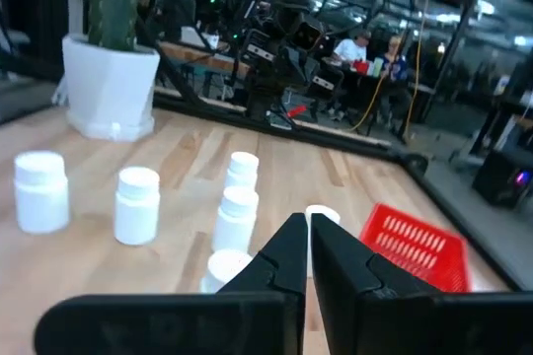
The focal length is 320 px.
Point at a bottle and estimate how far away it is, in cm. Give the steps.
Location: (138, 197)
Edge pixels: (134, 245), (140, 166)
Span in pixels = √((140 − 134)² + (245 − 166)²) = 79 px
Physical span ≈ 7.9 cm
Depth = focal length × physical span ÷ span in pixels = 320 × 7.9 ÷ 79 = 32.0 cm
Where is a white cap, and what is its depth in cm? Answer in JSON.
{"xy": [39, 166], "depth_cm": 28.0}
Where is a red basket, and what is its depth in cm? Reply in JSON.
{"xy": [422, 249], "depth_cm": 39.9}
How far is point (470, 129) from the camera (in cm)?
457.1
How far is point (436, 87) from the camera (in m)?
4.48
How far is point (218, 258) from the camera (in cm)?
23.3
